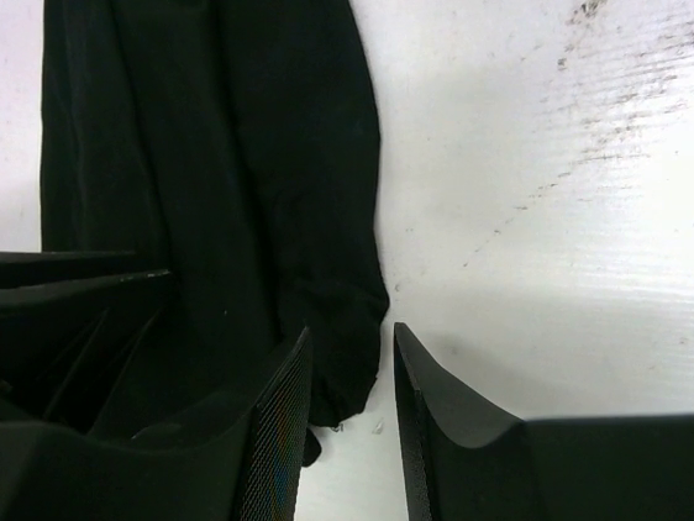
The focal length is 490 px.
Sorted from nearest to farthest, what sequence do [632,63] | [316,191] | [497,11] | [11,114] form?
1. [632,63]
2. [497,11]
3. [316,191]
4. [11,114]

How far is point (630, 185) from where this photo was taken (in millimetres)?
150

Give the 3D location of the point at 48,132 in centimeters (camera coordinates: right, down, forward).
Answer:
(-19.1, -8.2, 31.9)

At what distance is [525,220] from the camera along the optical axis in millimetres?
167

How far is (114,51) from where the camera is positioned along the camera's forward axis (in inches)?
10.38

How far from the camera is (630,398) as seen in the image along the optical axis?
0.151 m

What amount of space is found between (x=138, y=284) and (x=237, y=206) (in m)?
0.054

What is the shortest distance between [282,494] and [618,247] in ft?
0.414

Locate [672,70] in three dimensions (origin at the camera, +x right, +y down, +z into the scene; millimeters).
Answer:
(98, -57, 143)

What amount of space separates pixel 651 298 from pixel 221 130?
0.614 feet

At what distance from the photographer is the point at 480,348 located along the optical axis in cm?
17.8

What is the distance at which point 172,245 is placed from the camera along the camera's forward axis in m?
0.244

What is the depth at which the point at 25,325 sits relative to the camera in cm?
16.9

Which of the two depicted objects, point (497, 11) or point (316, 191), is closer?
point (497, 11)

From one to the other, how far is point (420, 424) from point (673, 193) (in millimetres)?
121

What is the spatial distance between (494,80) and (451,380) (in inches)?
4.69

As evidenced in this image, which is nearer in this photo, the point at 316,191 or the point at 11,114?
the point at 316,191

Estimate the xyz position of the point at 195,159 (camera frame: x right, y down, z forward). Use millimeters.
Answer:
(-73, -48, 238)

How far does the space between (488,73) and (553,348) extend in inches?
3.93

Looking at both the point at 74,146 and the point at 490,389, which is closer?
the point at 490,389

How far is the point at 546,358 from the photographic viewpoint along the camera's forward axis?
6.51 inches

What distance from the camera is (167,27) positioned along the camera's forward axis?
0.244 metres

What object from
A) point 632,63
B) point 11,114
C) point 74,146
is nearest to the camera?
point 632,63
